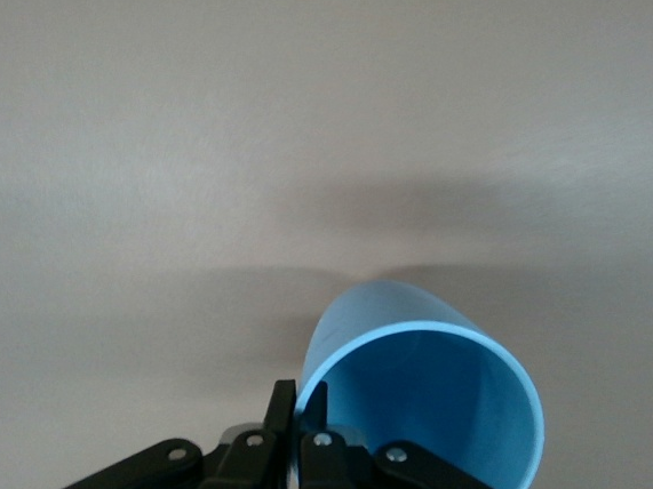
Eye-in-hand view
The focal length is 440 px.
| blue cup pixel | (x=438, y=402) |
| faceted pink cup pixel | no faceted pink cup visible |
